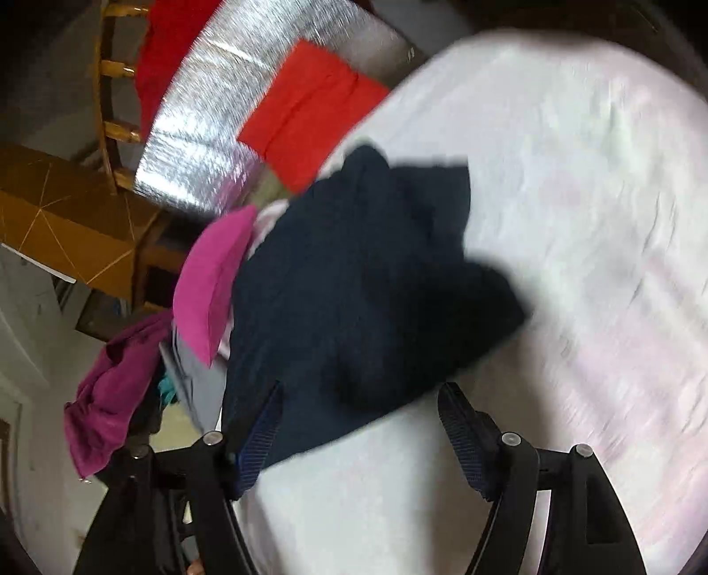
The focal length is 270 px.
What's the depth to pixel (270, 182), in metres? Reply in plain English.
0.878 meters.
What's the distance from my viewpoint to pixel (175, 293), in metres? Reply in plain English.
It's roughly 0.639 meters from the lens.
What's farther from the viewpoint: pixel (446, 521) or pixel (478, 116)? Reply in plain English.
Pixel (478, 116).
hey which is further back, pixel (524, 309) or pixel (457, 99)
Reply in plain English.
Pixel (457, 99), I'd say.
